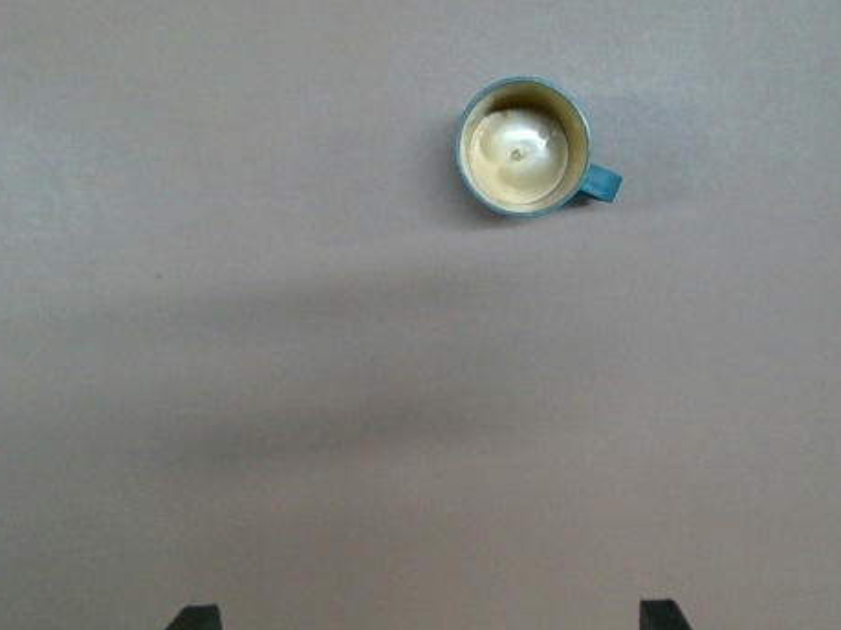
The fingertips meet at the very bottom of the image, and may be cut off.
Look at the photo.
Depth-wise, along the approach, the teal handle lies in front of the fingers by 34.7 cm.
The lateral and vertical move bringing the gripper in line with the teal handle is 9.7 cm right and 13.8 cm up.
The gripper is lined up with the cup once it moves 4.4 cm right and 17.5 cm up.
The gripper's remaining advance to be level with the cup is 36.7 cm.
